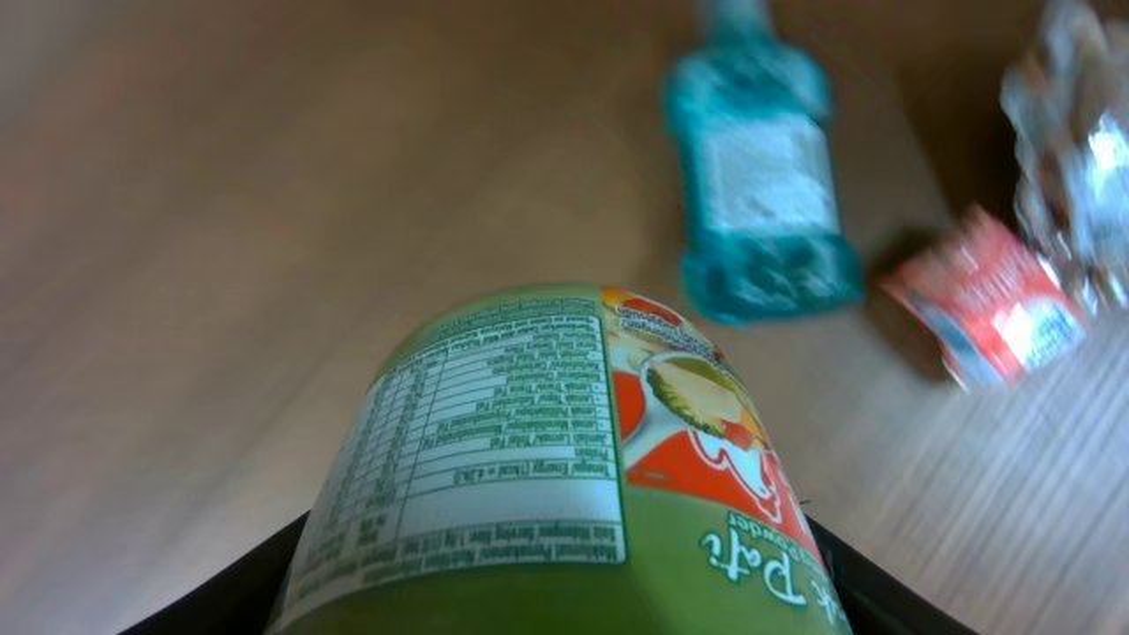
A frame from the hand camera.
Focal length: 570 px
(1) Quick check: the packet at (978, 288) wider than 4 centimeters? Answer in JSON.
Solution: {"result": true}
